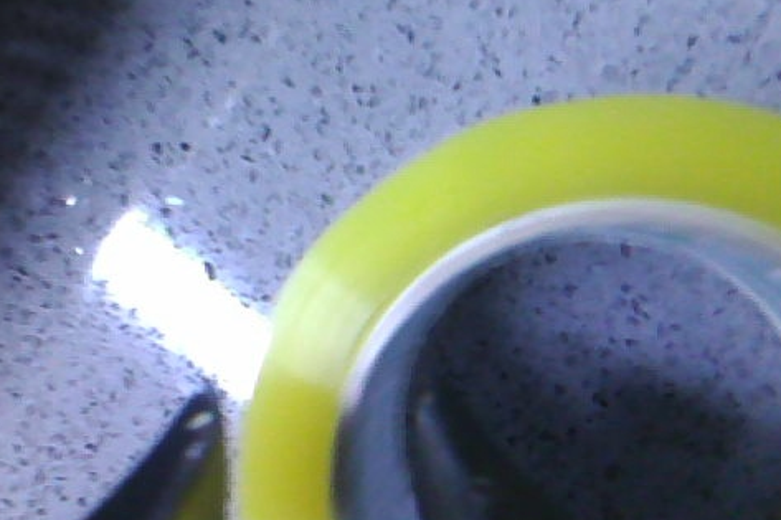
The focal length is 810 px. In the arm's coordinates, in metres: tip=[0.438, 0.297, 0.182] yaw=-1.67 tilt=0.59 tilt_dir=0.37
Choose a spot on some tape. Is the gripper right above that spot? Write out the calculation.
Tape: at (568, 142)
Going straight down, the gripper lands at: (331, 443)
Offset right in the image ≈ 0.039 m
Offset up in the image ≈ 0.044 m
Image right, in the arm's axes = (cos(yaw), sin(yaw)) = (cos(-1.67), sin(-1.67)) = (-0.099, -0.995)
Image up, in the arm's axes = (-sin(yaw), cos(yaw)) = (0.995, -0.099)
Move = offset right · image right + offset up · image up = 0.039 · (-0.099, -0.995) + 0.044 · (0.995, -0.099) = (0.040, -0.043) m
Target = tip + move = (0.438, 0.297) + (0.040, -0.043) = (0.478, 0.254) m
Length of the move = √(0.040² + (-0.043)²) = 0.059 m
Lined up (within 0.02 m)? 0.059 ≥ 0.02, so no
